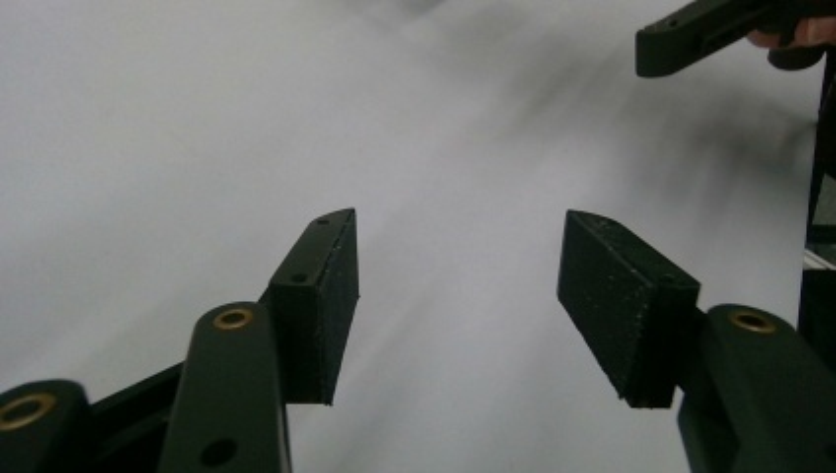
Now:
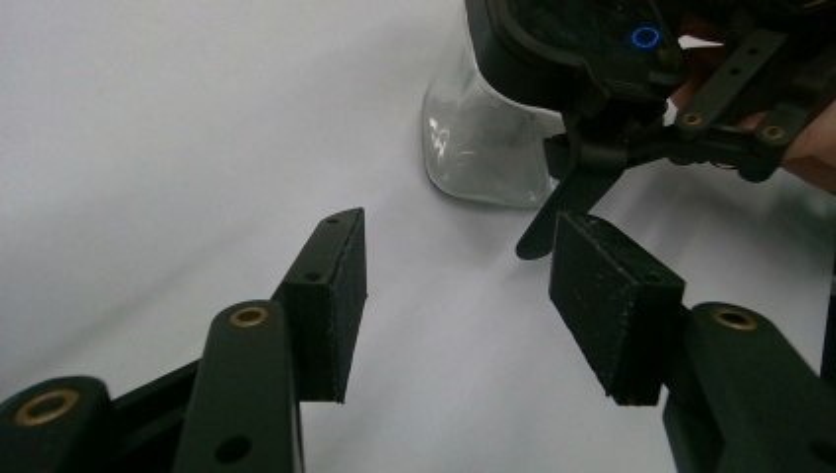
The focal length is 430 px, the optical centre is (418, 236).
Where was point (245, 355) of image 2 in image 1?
on the gripper
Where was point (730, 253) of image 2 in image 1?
[687, 247]
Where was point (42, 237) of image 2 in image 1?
out of view
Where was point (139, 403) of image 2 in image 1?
on the gripper
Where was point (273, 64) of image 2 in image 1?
[163, 96]
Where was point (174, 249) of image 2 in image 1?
[33, 316]
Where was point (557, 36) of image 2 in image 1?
moved
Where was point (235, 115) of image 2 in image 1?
[116, 157]
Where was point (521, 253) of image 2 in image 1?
moved
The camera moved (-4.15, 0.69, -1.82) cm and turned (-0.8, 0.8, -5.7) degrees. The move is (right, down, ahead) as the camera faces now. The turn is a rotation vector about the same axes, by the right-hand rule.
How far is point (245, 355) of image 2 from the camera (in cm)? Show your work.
In image 1: it moves with the camera, so can't triangulate
Depth ≈ 6.2 cm
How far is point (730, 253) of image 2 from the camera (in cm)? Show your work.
In image 1: (687, 247)
Lens distortion: small
Without the rotation = (687, 247) rotated by (0.8, -0.8, 5.7) degrees = (676, 267)
Disparity in x = 676 - 730 = -54 px
Pixels from centre = 676 - 418 = 258 px
Depth = (focal length × move right - pixels from centre × move ahead) / disparity = (430 × (-4.15) - 258 × (-1.82)) / (-54) = (-1784.5 - (-469.56)) / (-54) = -1314.94 / (-54) = 24.4 cm
